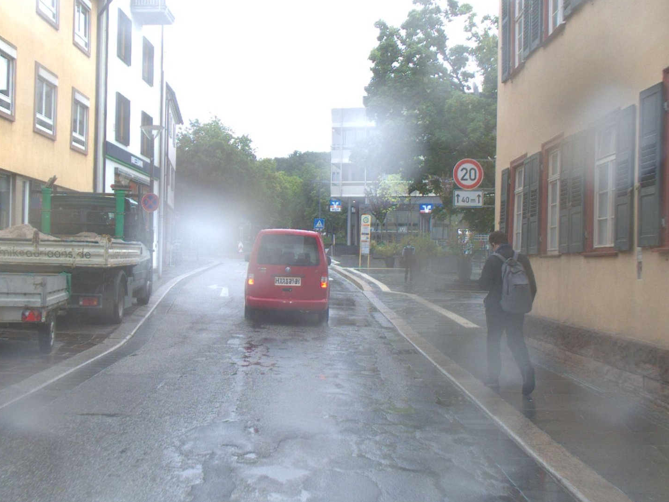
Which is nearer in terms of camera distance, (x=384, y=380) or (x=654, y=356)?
(x=654, y=356)

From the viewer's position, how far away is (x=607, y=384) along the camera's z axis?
27.9ft

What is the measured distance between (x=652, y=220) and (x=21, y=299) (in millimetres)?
7112

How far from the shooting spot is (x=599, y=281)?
9.24m

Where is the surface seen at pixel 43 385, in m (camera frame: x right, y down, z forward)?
(-3.53, 1.55, 8.97)

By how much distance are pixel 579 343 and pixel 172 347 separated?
5673 millimetres

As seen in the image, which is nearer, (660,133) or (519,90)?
(660,133)

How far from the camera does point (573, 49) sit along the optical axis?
10.4 m

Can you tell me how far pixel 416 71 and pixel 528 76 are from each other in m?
7.59

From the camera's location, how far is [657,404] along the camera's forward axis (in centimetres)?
743

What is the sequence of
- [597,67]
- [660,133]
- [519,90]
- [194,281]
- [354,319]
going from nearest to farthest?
1. [660,133]
2. [597,67]
3. [519,90]
4. [354,319]
5. [194,281]

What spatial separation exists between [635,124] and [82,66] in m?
21.2

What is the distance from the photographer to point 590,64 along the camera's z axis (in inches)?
386

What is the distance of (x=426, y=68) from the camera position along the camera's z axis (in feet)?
64.9

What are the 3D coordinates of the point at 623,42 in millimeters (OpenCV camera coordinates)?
(3287, -2267, 8711)

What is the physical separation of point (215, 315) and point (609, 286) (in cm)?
855

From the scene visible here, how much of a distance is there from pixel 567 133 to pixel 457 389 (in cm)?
414

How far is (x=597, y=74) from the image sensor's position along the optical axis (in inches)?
374

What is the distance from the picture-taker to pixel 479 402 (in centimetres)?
785

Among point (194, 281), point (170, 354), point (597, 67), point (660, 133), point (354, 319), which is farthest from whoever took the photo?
point (194, 281)

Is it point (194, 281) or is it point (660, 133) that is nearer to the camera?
point (660, 133)

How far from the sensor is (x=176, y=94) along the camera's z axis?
1537 inches

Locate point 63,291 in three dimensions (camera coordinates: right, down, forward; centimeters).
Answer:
(-375, 53, 1023)
